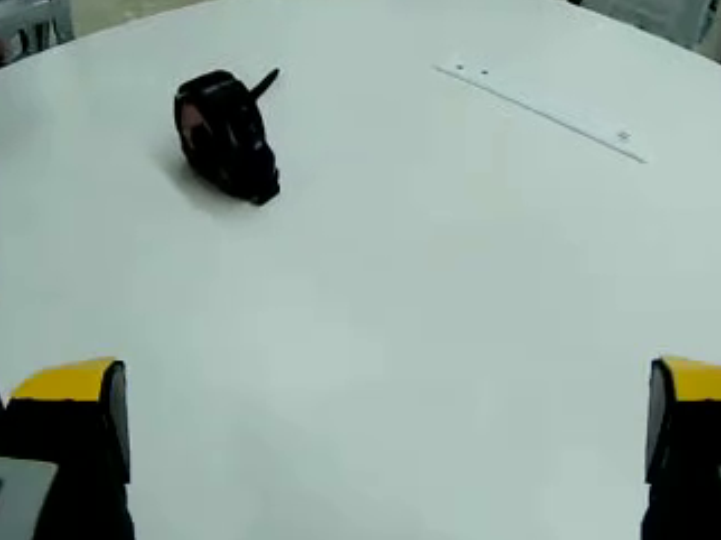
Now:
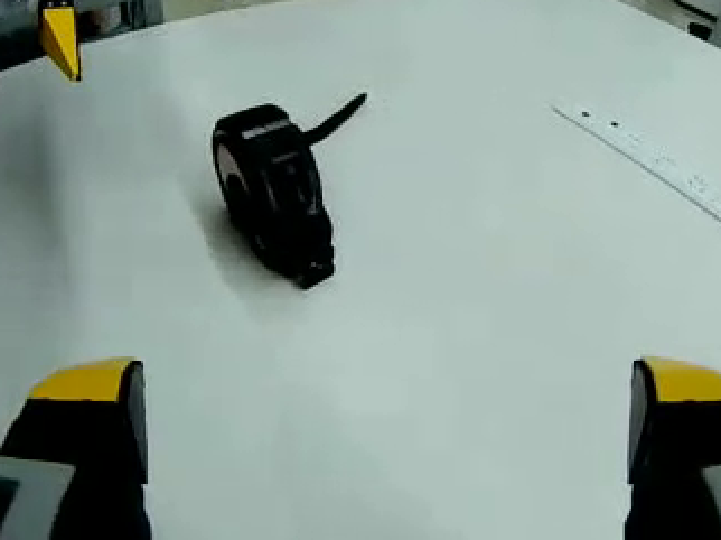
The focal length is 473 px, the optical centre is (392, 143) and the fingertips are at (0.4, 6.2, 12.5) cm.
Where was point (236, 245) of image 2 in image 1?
[200, 183]
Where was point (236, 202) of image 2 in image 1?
[198, 149]
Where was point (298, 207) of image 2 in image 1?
[250, 140]
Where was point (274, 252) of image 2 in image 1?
[234, 180]
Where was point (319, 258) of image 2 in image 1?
[267, 180]
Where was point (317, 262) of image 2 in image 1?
[268, 183]
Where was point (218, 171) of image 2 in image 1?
[180, 127]
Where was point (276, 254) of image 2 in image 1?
[236, 181]
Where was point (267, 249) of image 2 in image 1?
[229, 179]
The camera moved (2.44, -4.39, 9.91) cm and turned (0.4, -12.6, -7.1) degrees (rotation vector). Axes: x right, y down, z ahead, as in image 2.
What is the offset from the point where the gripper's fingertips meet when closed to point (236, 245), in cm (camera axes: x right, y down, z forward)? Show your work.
Same point in image 1: (200, 183)
Lens distortion: small
Without the rotation = (200, 183) rotated by (-0.4, 12.6, 7.1) degrees = (309, 167)
Disparity in y = 167 - 245 = -78 px
Pixels from centre = 167 - 143 = 24 px
Depth = (focal length * move down - pixels from centre * move ahead) / disparity = (473 * (-4.39) - 24 * 9.91) / (-78) = (-2076.47 - 237.84) / (-78) = -2314.31 / (-78) = 29.7 cm
Right of the camera ~ -10.4 cm
Down from the camera ~ 6.8 cm
Offset = (right, down, depth) - fingertips = (-10.4, 6.8, 29.7) - (0.4, 6.2, 12.5) = (-10.8, 0.6, 17.2) cm
Between the fingers? no
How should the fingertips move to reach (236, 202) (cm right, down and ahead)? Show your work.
Same point in image 1: (198, 149)
Lens distortion: too large to triangulate
Depth ~ 28.1 cm
Right of the camera ~ -9.7 cm
Down from the camera ~ 3.7 cm
Offset = (right, down, depth) - fingertips = (-9.7, 3.7, 28.1) - (0.4, 6.2, 12.5) = (-10.1, -2.5, 15.6) cm
Between the fingers? no
